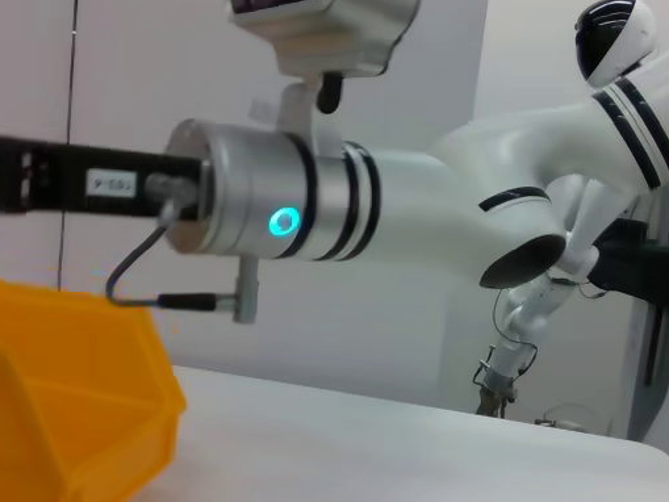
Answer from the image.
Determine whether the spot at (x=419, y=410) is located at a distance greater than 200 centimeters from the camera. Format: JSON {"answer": false}
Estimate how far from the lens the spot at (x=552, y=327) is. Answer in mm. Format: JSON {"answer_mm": 2419}
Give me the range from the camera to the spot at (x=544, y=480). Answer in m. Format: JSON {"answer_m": 0.607}
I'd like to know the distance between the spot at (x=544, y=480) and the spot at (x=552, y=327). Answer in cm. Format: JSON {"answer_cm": 188.0}
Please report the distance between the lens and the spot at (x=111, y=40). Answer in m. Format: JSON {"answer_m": 0.796}
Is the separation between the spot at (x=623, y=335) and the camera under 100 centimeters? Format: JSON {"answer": false}
